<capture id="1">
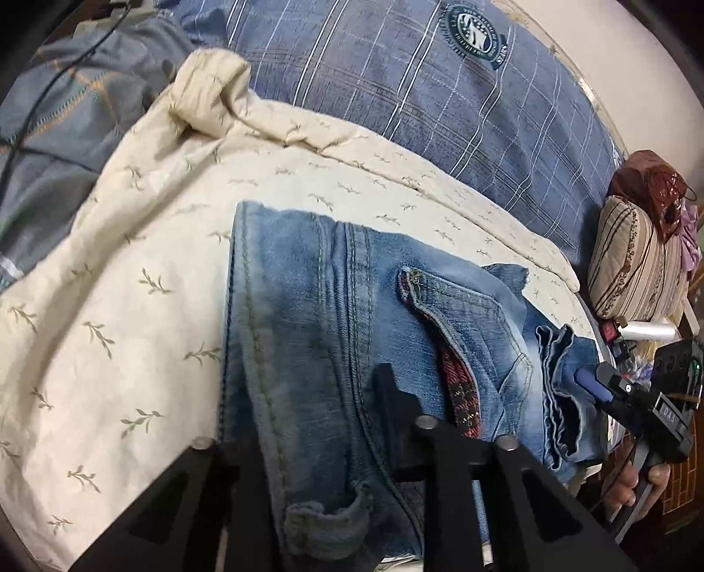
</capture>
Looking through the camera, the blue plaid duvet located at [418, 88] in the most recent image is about 32 centimeters away.
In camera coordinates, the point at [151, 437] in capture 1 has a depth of 9 centimeters.
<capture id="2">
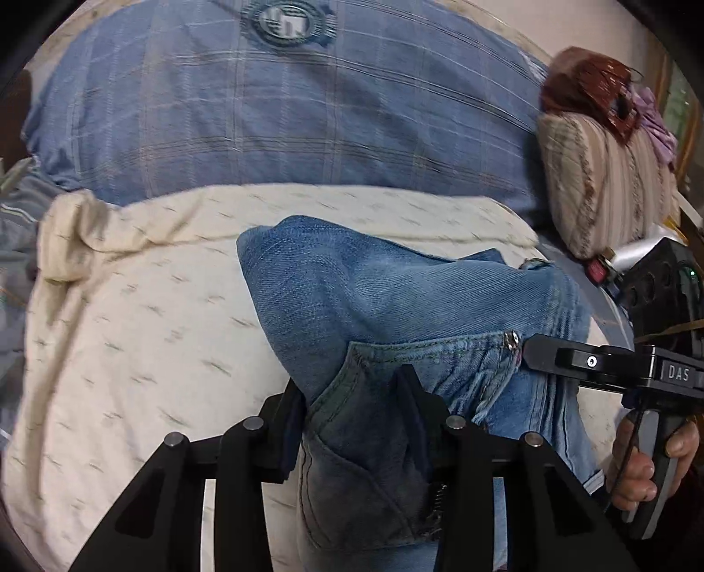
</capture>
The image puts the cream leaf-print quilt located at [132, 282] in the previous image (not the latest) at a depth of 12 centimeters.
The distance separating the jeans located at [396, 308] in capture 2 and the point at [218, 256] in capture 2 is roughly 24 centimeters.
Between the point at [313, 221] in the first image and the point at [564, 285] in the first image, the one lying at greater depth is the point at [564, 285] in the first image.
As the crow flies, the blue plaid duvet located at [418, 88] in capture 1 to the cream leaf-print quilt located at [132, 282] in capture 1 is 45 centimeters.
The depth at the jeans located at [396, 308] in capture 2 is 11 centimeters.
